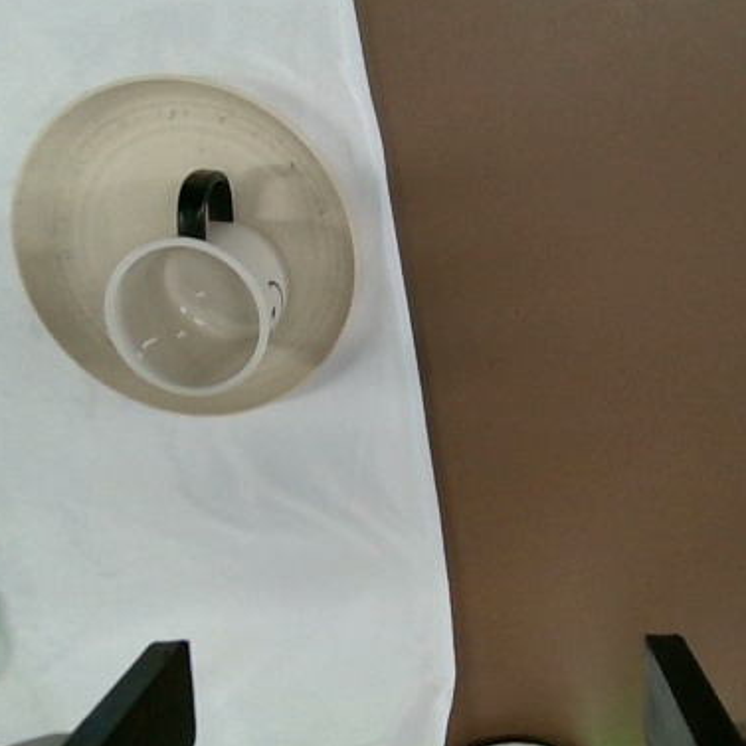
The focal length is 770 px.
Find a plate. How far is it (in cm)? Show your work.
Location: (78, 220)
Endpoints: (14, 247), (353, 247)
Apparent size = 353 - 14 = 339 px
Real size ≈ 22.5 cm
Distance = focal length × real size / apparent size = 770 × 22.5 / 339 = 51.1 cm
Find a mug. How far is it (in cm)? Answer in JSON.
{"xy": [190, 315], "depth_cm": 53.2}
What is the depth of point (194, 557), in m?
0.606
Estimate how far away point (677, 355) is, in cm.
54.0
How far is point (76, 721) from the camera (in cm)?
67.1
